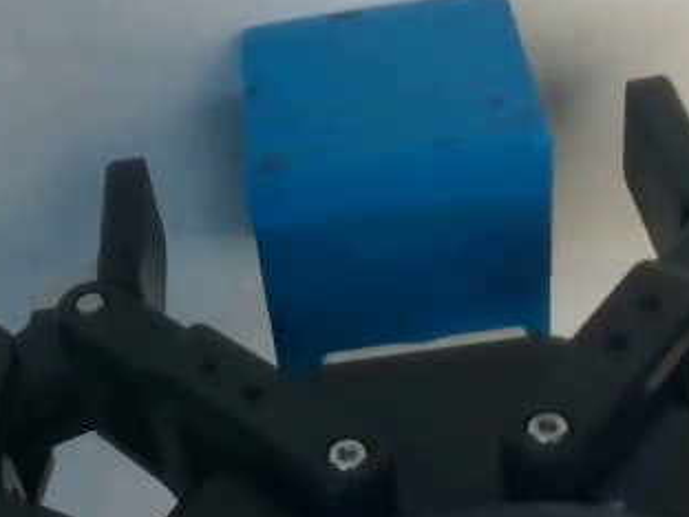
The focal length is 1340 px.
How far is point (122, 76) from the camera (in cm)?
26.2
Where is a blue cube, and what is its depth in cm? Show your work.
Location: (400, 155)
Edge pixels: (251, 204), (551, 154)
Apparent size = √((551 - 251)² + (204 - 154)²) = 304 px
Real size ≈ 4.9 cm
Distance from the camera = focal length × real size / apparent size = 1340 × 4.9 / 304 = 21.6 cm
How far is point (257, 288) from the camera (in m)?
0.297
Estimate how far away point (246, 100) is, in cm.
23.6
